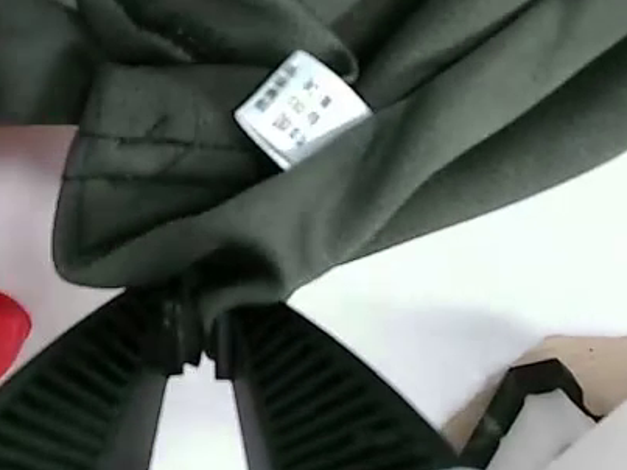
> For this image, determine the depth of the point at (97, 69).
13.7 cm
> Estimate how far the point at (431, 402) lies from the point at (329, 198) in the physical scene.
9.6 cm
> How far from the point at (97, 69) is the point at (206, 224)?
4.0 cm
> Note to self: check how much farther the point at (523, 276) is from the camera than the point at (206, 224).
6.2 cm
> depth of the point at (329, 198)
13.6 cm
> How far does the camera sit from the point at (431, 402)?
20.9 cm
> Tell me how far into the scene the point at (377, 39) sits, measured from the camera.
14.5 cm
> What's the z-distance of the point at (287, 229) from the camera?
13.2 cm
